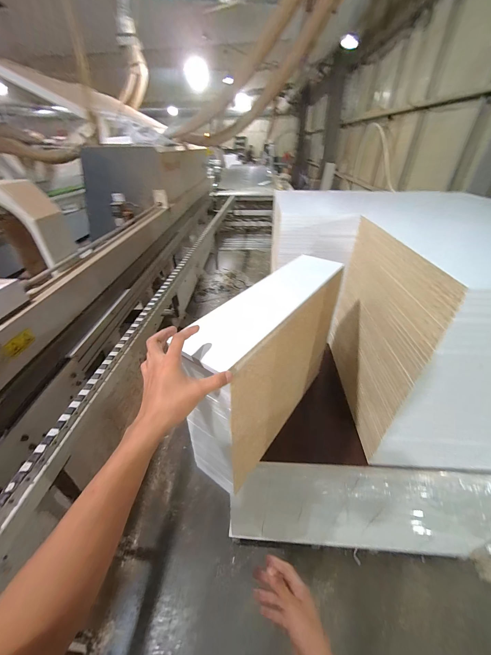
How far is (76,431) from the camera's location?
0.81 m

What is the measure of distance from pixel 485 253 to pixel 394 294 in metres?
1.41

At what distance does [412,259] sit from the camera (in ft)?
1.90

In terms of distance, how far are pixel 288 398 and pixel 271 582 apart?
1.388ft

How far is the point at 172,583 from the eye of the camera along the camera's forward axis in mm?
1113

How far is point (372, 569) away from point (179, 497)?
3.252 feet

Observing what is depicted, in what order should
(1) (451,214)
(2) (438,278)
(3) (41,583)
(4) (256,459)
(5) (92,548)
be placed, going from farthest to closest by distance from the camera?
(1) (451,214)
(4) (256,459)
(2) (438,278)
(5) (92,548)
(3) (41,583)

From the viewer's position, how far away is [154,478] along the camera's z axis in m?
1.47

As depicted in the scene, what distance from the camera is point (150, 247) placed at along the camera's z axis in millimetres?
1732

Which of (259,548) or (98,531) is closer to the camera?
(98,531)

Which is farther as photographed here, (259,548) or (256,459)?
(259,548)

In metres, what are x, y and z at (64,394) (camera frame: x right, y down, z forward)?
(-0.699, 0.258, 0.993)

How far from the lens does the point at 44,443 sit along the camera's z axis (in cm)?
72.8

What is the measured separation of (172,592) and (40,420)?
921 millimetres

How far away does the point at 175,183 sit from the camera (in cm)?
226.2

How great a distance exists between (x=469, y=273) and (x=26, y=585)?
216.7 cm

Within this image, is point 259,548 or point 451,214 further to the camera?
point 451,214

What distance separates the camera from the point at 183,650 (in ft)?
3.19

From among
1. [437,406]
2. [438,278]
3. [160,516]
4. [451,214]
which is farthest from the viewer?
[451,214]

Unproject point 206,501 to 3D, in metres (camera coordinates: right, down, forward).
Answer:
(-0.195, 0.878, 1.292)

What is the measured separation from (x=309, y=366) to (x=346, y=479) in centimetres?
39.4

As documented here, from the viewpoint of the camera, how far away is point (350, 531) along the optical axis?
38.85 inches

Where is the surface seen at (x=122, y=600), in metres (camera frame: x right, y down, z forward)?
(-0.515, 1.147, 1.085)
